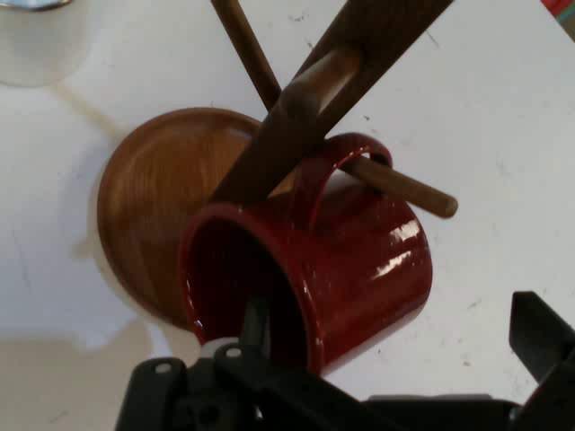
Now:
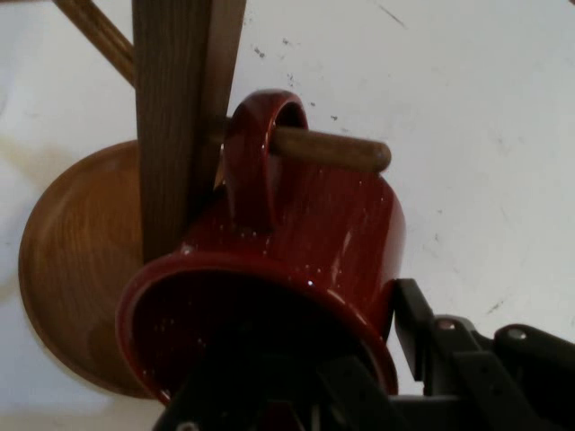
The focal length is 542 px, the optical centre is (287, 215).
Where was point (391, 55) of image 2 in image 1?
[421, 71]
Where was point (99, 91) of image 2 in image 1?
[170, 56]
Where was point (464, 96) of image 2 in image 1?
[477, 120]
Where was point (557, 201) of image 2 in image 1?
[536, 226]
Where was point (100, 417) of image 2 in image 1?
[146, 338]
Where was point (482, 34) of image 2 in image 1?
[501, 67]
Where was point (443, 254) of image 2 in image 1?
[437, 254]
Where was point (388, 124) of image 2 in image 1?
[410, 133]
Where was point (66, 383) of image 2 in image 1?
[120, 307]
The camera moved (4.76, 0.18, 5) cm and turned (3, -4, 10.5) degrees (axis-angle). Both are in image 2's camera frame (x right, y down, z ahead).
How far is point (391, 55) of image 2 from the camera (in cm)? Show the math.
In image 1: (421, 71)
Lens distortion: small
Without the rotation = (421, 71) rotated by (-3, 4, -10.5) degrees = (433, 73)
Parallax in x = 433 − 391 = 42 px
Pixels from centre = 433 − 287 = 146 px
Depth = (focal length × move right − pixels from centre × move ahead) ÷ parallax = (542 × 4.76 − 146 × 5) ÷ 42 = (2579.92 − 730) ÷ 42 = 1849.92 ÷ 42 = 44.0 cm
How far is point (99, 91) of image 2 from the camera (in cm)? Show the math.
In image 1: (170, 56)
Lens distortion: small
Without the rotation = (170, 56) rotated by (-3, 4, -10.5) degrees = (187, 108)
Parallax in x = 187 − 99 = 88 px
Pixels from centre = 187 − 287 = -100 px
Depth = (focal length × move right − pixels from centre × move ahead) ÷ parallax = (542 × 4.76 − (-100) × 5) ÷ 88 = (2579.92 − (-500)) ÷ 88 = 3079.92 ÷ 88 = 35.0 cm
